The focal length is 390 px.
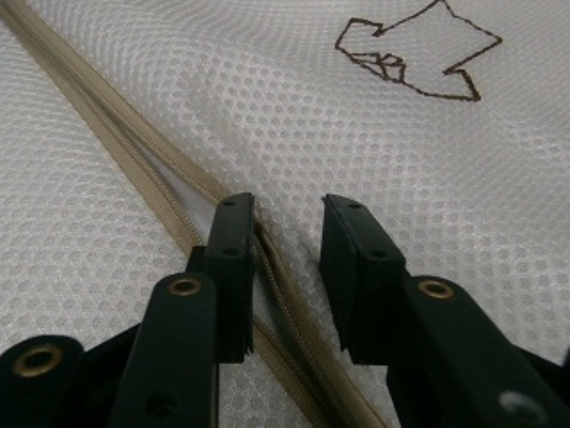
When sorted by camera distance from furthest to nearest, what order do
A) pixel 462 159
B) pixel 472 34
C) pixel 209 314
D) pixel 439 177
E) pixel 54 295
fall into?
pixel 472 34
pixel 462 159
pixel 439 177
pixel 54 295
pixel 209 314

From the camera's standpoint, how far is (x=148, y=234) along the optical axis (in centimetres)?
10.4

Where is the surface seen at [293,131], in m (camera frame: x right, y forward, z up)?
(0.002, 0.127, 0.027)

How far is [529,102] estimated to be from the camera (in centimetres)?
17.3

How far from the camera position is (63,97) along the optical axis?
5.43 inches

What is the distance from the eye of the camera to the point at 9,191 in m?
0.108

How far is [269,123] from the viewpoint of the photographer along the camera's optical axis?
127 mm

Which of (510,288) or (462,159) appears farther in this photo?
(462,159)

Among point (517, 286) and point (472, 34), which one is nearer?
point (517, 286)

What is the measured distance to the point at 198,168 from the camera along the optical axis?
0.391 feet

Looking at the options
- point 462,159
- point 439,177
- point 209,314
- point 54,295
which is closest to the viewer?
point 209,314

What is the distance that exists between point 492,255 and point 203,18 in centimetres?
14.5

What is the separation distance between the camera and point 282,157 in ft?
0.393

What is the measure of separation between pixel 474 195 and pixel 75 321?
117 mm

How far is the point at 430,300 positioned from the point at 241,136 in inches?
3.05

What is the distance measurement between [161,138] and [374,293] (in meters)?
0.087

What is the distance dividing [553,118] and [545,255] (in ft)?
0.293

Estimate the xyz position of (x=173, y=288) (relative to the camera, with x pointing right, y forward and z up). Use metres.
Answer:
(-0.020, 0.068, -0.013)

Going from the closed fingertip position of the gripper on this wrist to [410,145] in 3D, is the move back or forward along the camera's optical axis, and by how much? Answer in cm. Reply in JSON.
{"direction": "forward", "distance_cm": 2.9}

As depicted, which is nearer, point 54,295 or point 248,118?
point 54,295

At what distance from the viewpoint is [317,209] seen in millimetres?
111

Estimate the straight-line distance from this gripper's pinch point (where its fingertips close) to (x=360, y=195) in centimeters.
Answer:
2.6

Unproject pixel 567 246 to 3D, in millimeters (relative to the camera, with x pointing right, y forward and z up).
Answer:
(76, 110, -9)

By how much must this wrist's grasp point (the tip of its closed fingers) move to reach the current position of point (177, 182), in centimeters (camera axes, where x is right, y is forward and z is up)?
(-3.3, 0.5, 1.6)

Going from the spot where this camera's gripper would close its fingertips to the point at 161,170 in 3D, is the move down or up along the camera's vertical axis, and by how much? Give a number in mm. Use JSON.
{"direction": "up", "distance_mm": 20}

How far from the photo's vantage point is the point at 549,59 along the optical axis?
18.9 centimetres
